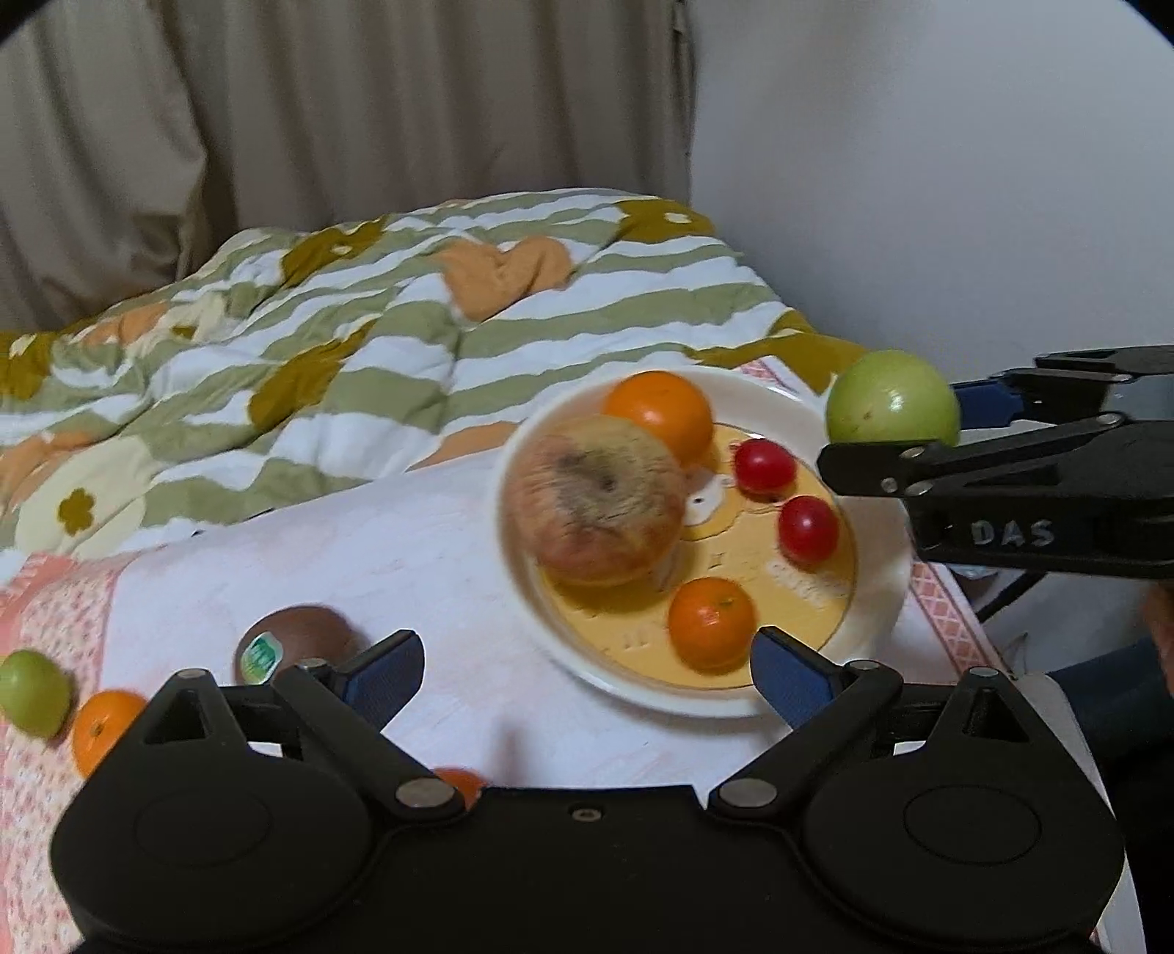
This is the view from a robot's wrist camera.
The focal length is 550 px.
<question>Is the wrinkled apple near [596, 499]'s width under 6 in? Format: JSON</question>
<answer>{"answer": true}</answer>
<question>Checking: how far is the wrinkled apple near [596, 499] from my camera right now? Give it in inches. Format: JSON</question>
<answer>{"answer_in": 8.1}</answer>
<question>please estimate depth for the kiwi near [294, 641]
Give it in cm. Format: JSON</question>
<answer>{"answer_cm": 19.2}</answer>
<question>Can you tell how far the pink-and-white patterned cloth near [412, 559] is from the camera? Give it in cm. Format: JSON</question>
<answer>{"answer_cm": 26.3}</answer>
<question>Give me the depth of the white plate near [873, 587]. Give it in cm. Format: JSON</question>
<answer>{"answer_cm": 22.6}</answer>
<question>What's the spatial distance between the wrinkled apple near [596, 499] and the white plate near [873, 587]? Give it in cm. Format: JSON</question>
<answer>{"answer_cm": 13.6}</answer>
